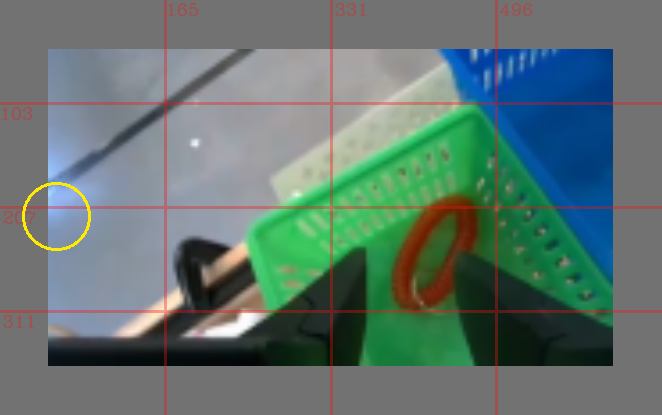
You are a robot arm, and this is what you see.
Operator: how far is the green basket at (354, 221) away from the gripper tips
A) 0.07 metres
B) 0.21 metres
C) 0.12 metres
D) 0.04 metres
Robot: A
